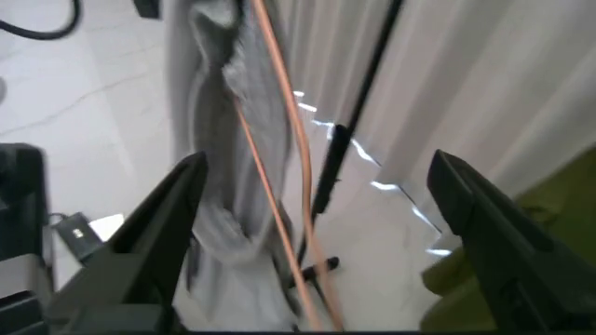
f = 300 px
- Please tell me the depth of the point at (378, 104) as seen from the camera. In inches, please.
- 57.1 inches
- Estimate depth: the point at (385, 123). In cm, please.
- 144.7 centimetres
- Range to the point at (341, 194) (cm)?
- 144.5 centimetres
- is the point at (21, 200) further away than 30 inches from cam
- no
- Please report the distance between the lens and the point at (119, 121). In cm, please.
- 152.6 centimetres
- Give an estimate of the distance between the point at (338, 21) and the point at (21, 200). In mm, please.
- 1349 millimetres
